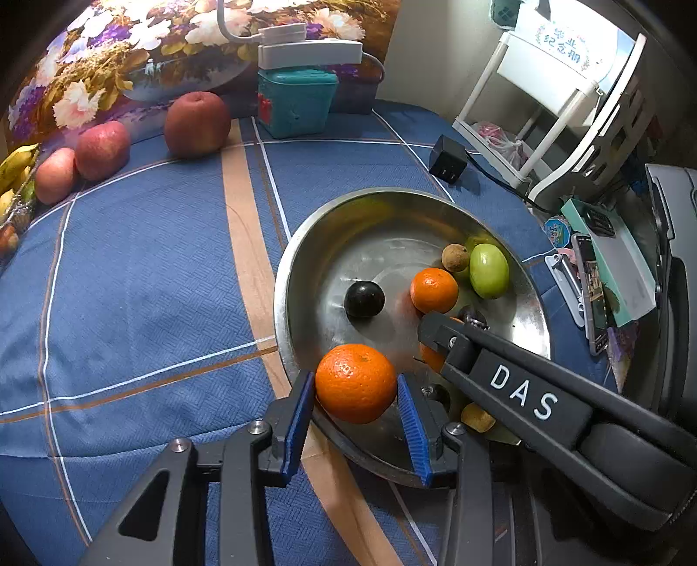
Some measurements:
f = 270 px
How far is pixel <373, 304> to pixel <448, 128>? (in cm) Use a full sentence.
The actual distance between pixel <373, 304> and pixel <448, 128> is close to 46.8 centimeters.
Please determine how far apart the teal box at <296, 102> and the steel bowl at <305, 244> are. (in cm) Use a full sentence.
The distance separating the teal box at <296, 102> and the steel bowl at <305, 244> is roughly 19.7 centimeters.
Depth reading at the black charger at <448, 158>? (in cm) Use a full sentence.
The camera sees the black charger at <448, 158> at a depth of 27.9 centimeters.
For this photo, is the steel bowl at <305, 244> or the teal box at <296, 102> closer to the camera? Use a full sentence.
Between the steel bowl at <305, 244> and the teal box at <296, 102>, the one closer to the camera is the steel bowl.
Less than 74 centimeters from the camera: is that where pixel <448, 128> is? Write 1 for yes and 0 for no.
1
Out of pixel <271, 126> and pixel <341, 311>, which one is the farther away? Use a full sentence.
Given pixel <271, 126> and pixel <341, 311>, the farther one from the lens is pixel <271, 126>.
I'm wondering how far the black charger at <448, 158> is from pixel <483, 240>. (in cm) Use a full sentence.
The distance from pixel <483, 240> to the black charger at <448, 158> is 12.6 centimeters.
